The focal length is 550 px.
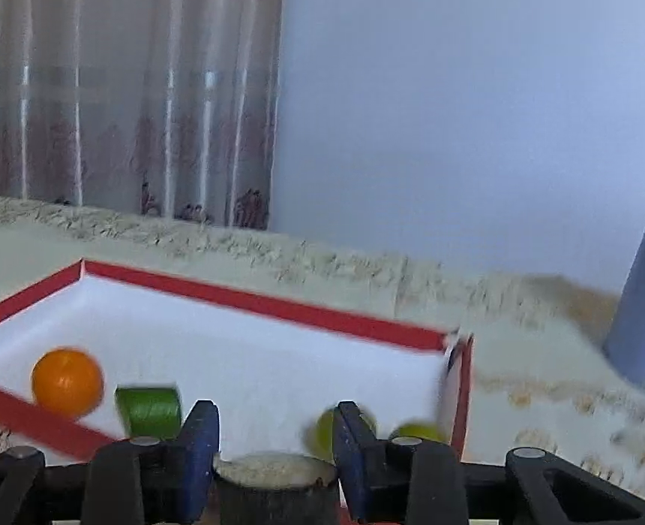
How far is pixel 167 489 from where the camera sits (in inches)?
3.39

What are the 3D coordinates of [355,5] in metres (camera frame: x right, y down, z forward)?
(0.081, -0.570, 1.154)

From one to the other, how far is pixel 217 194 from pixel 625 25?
991 mm

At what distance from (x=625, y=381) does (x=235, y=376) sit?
32.6 centimetres

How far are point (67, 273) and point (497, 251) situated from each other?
0.894 m

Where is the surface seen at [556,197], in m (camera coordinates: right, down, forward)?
(0.457, -0.128, 1.018)

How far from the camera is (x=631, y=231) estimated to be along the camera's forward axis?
0.948 metres

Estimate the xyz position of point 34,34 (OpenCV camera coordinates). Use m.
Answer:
(-0.523, -0.429, 0.877)

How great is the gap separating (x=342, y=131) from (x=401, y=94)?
171mm

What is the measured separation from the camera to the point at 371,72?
1.175 meters

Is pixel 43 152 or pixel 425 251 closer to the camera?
pixel 43 152

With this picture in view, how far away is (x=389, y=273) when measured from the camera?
590 mm

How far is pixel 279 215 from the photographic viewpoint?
55.55 inches

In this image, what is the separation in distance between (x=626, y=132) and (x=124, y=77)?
0.962m

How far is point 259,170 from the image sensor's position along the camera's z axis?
139.5cm

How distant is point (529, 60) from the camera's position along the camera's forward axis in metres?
0.977

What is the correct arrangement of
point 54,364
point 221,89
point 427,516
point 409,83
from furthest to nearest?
point 221,89
point 409,83
point 54,364
point 427,516

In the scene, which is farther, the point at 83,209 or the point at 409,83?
the point at 409,83

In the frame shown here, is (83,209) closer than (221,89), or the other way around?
(83,209)

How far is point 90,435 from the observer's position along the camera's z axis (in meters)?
0.250

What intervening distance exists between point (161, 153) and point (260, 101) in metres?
0.301

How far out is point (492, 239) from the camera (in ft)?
3.647

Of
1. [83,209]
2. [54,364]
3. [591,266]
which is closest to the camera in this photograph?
[54,364]
